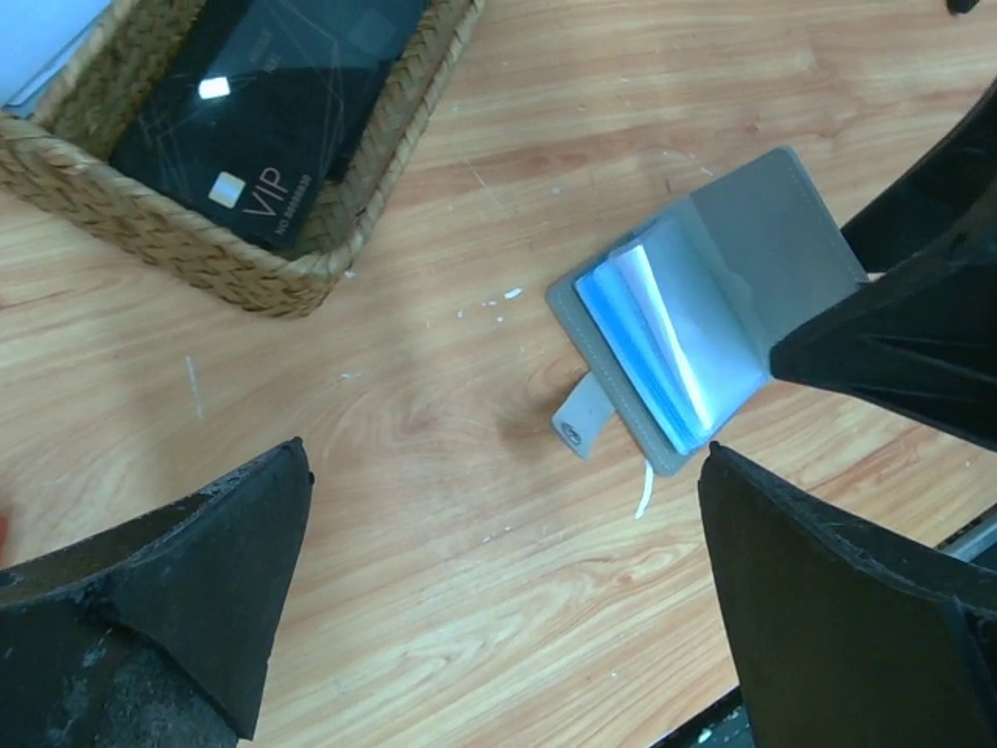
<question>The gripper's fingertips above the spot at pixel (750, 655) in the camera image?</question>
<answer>yes</answer>
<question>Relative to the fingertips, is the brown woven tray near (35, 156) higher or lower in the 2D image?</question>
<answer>higher</answer>
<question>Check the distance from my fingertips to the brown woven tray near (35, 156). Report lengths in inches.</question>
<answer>around 5.9 inches</answer>
